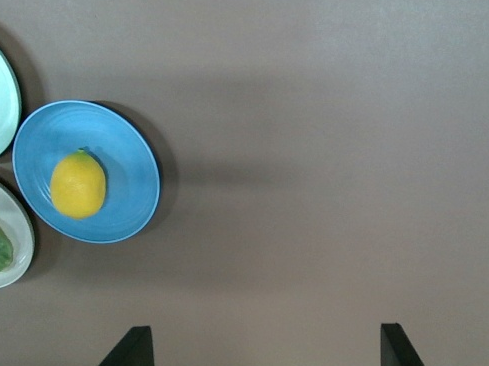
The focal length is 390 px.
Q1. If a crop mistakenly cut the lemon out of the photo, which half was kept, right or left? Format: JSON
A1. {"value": "right"}

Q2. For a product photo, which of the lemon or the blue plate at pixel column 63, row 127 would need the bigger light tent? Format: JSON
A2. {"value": "the blue plate"}

